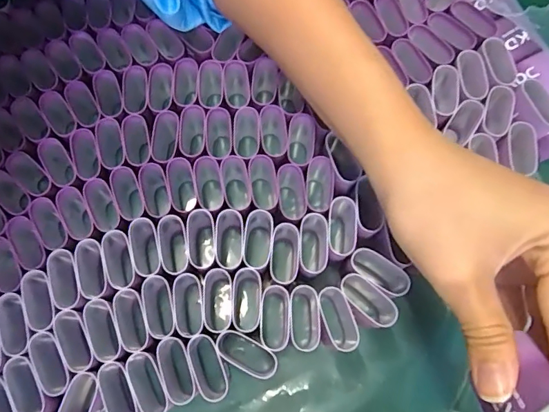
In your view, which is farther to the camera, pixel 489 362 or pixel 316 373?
pixel 316 373

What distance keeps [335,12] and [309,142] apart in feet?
0.351

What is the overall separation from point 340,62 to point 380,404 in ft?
0.636

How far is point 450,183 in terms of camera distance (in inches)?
7.66

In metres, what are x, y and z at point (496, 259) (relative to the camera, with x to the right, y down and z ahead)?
(0.089, 0.022, 0.192)

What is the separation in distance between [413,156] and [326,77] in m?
0.057

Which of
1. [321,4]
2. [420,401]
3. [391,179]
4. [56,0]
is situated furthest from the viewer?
[56,0]

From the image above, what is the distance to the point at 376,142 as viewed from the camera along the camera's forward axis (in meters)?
0.210

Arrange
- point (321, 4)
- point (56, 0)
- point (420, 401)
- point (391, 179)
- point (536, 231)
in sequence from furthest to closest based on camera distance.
point (56, 0)
point (420, 401)
point (321, 4)
point (391, 179)
point (536, 231)

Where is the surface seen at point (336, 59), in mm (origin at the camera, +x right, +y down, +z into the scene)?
(29, -70, 221)

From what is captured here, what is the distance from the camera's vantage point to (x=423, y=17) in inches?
12.14

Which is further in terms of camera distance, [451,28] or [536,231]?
[451,28]

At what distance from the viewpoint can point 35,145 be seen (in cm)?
27.9

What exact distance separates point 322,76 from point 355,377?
177mm

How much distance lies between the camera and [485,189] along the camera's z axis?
19.2 centimetres

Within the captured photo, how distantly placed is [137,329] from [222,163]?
116 mm

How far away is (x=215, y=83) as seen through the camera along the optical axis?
318 millimetres

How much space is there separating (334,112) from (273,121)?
0.096 metres

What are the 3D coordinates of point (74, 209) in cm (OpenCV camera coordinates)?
(-13.0, 0.2, 28.7)

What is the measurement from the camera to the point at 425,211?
193 millimetres

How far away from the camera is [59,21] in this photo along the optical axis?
31.0 centimetres

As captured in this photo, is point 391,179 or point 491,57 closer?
point 391,179

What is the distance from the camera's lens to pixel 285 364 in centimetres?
28.5
